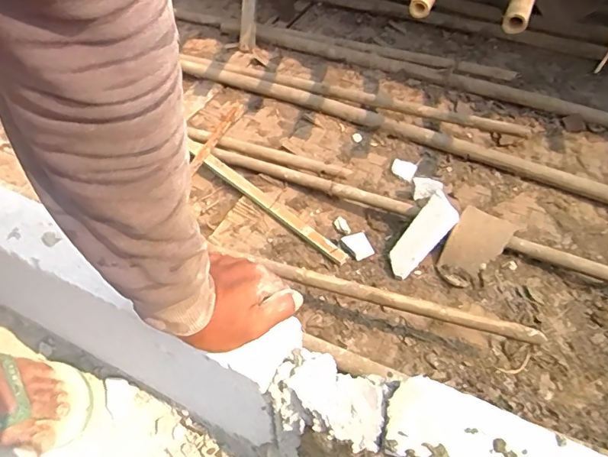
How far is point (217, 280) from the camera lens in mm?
455

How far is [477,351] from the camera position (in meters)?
1.243

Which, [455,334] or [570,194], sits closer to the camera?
[455,334]

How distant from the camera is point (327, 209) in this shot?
5.108ft

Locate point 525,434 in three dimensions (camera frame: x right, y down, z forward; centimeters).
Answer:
(18.1, 16.7, 39.8)

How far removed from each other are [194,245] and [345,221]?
116.9cm

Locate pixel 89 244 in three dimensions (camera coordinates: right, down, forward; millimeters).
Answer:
(-159, 12, 363)

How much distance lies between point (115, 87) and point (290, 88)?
170.2cm

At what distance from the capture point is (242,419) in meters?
0.546

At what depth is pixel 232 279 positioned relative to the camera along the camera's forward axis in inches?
18.09

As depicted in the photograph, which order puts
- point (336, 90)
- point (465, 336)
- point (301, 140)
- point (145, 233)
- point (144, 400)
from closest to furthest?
point (145, 233) < point (144, 400) < point (465, 336) < point (301, 140) < point (336, 90)

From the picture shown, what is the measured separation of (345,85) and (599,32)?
1184mm

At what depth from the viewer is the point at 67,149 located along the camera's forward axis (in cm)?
29.6

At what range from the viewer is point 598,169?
5.565ft

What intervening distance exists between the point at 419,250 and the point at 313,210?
367 mm

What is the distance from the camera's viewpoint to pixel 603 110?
1879 mm

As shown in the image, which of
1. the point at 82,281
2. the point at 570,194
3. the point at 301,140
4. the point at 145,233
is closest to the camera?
the point at 145,233

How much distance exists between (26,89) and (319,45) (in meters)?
2.037

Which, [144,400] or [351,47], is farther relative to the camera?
[351,47]

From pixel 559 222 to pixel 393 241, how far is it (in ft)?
1.725

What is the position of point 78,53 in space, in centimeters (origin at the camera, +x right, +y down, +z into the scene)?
(-11.9, -9.2, 25.8)

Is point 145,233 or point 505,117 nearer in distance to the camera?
point 145,233

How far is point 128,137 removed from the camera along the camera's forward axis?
297mm
